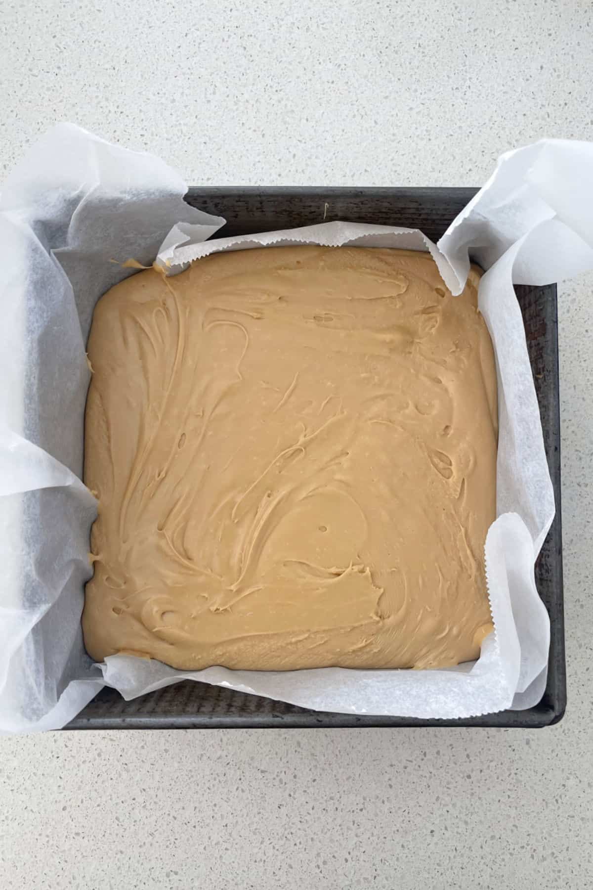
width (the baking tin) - 8.7 in.
